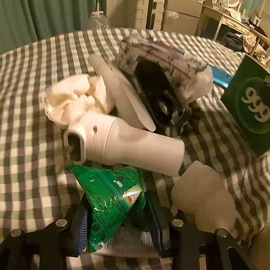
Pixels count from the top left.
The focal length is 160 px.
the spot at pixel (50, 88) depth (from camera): 13.1 centimeters
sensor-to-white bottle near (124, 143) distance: 11.5 centimeters
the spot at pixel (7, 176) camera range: 11.3 centimeters
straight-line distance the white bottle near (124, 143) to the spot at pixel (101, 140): 1.8 centimeters
